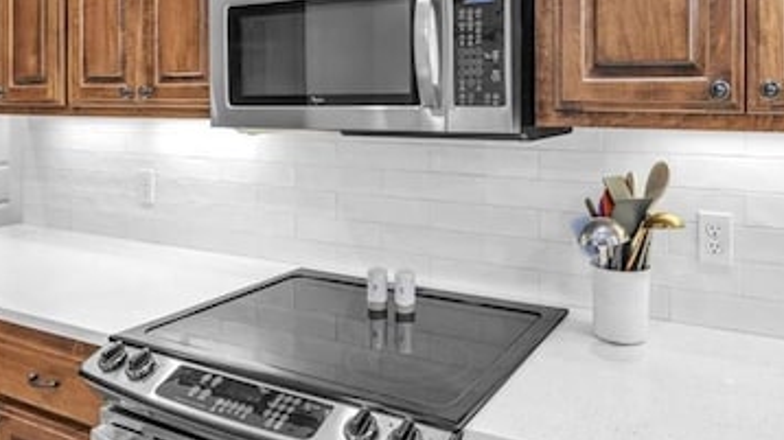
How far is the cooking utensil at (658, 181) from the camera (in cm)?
151.6
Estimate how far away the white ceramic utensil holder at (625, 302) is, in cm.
149.4
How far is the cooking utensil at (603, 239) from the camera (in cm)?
148.1
